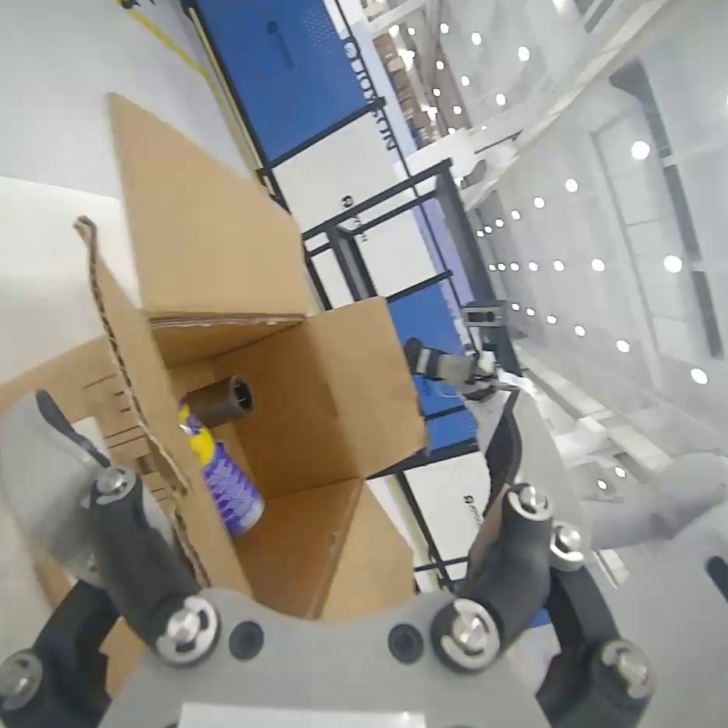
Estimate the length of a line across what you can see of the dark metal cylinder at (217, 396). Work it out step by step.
True span ≈ 4.4 cm
Opposite edges: (213, 383), (227, 421)
Span in pixels = sqrt((227 - 213)^2 + (421 - 383)^2) = 40 px
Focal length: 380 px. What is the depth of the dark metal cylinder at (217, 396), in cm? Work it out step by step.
Distance from the camera = focal length * true span / span in pixels = 380 * 4.4 / 40 = 41.8 cm
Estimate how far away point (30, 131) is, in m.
1.16
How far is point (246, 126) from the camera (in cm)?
296.1
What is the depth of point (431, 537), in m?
3.68
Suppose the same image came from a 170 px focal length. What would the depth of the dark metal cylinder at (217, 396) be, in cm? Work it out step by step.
Distance from the camera = focal length * true span / span in pixels = 170 * 4.4 / 40 = 18.7 cm
